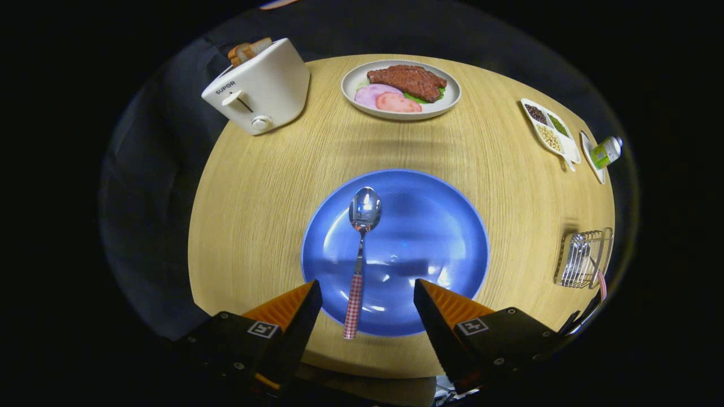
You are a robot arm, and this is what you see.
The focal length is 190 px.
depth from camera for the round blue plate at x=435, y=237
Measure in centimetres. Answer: 19.7 centimetres
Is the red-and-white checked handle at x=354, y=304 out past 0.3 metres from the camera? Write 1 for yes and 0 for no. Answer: 0
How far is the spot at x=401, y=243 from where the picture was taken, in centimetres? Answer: 20.3 centimetres
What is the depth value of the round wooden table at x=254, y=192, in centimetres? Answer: 26.2 centimetres
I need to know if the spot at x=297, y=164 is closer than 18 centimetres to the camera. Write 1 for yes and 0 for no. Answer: 0
